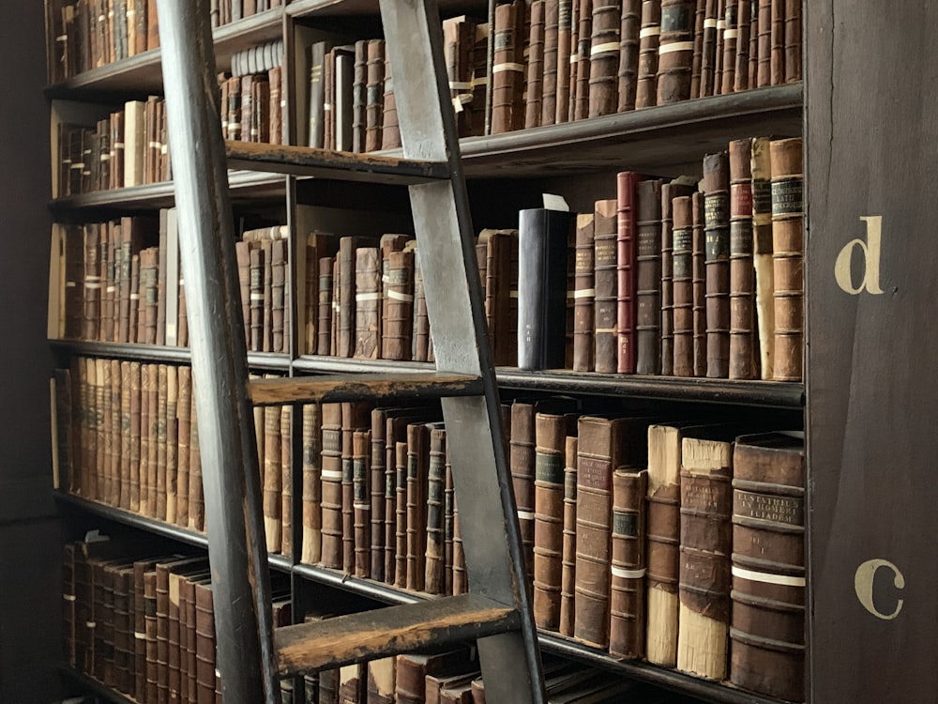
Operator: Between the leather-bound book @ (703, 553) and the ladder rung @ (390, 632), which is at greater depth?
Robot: That's the leather-bound book.
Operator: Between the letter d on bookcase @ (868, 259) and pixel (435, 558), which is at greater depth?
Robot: That's pixel (435, 558).
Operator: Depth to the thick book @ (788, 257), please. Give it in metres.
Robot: Somewhere near 2.224 metres.
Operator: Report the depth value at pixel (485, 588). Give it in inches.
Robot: The camera is 85.8 inches from pixel (485, 588).
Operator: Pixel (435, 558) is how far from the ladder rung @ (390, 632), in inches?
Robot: Somewhere around 29.4 inches.
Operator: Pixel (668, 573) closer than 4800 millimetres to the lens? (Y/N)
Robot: Y
